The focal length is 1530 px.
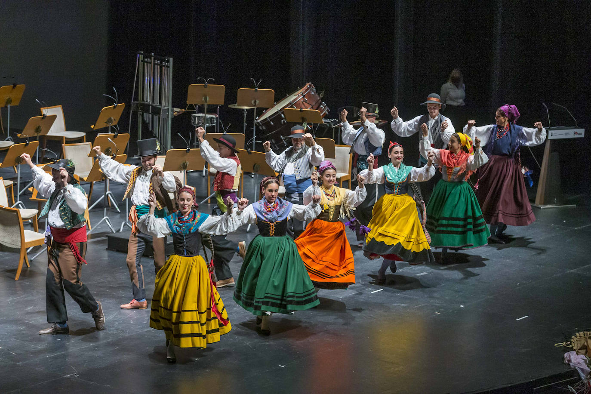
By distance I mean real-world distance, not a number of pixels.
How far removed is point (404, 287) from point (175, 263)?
3.96 m

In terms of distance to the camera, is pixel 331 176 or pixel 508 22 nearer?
pixel 331 176

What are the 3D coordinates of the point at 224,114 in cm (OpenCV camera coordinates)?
(-122, -143, 2648)

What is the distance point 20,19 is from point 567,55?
29.0ft

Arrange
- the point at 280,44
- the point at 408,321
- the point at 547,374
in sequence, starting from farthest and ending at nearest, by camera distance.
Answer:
the point at 280,44 → the point at 408,321 → the point at 547,374

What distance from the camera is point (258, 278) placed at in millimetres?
10727

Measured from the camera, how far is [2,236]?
1398cm

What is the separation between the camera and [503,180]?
1592 centimetres

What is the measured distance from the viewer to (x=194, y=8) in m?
26.2

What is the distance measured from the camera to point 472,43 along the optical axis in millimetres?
20922

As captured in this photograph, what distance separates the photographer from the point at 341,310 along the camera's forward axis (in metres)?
12.2

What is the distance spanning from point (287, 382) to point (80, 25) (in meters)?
17.2

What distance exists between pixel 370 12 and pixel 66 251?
12.5 meters

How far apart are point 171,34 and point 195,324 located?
1764cm

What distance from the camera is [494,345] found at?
10805 mm

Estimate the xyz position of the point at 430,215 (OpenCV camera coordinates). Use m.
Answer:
(1.28, 0.17, 14.50)

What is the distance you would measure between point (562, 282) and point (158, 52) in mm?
14320

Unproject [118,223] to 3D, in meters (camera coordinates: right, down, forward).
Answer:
(-1.99, 0.30, 17.23)

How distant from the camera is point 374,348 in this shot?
10633mm

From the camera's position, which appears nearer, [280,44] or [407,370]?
[407,370]

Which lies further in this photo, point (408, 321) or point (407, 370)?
point (408, 321)

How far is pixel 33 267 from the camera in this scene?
14.1 meters

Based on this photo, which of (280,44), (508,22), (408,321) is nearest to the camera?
(408,321)
